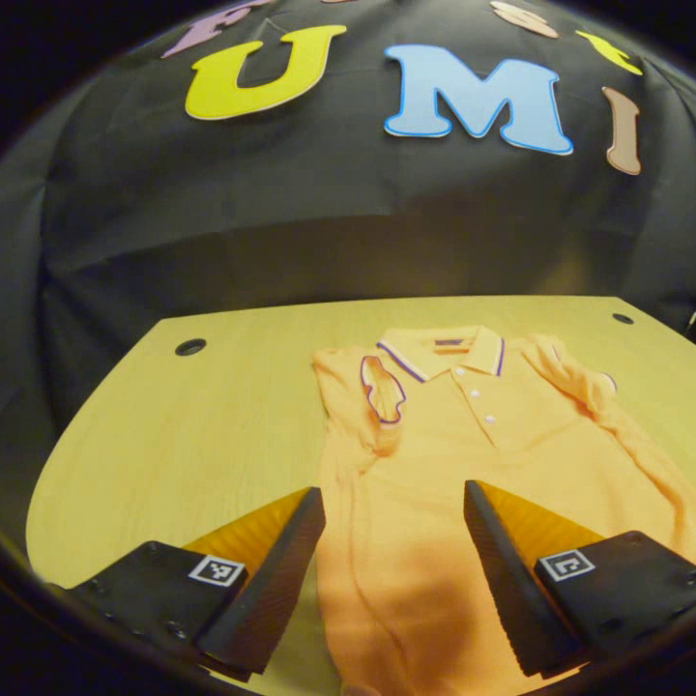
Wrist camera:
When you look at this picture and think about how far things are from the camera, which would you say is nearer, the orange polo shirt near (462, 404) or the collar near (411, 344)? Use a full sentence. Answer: Between the collar near (411, 344) and the orange polo shirt near (462, 404), the nearer to the camera turns out to be the orange polo shirt.
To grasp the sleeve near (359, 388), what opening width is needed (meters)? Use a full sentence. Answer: The physical width of the sleeve near (359, 388) comes out to 0.086 meters.
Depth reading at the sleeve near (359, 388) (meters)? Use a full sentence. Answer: From where the picture was taken, the sleeve near (359, 388) is about 0.343 meters away.
